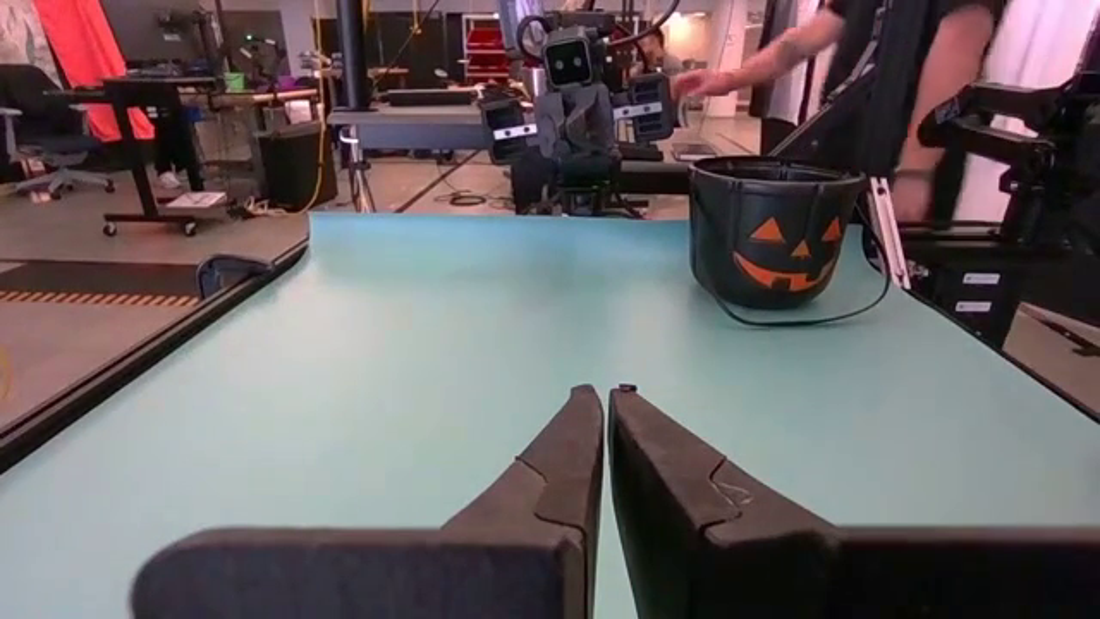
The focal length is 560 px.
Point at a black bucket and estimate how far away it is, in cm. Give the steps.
Position in the image: (774, 205)
Opposite edges: (691, 219), (839, 247)
Size in pixels = sqrt((839 - 691)**2 + (247 - 219)**2) = 151 px
Real size ~ 14.4 cm
Distance from the camera = focal length * real size / size in pixels = 560 * 14.4 / 151 = 53.4 cm
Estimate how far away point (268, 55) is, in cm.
432.2
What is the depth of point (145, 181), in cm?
375.4
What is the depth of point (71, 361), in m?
2.175
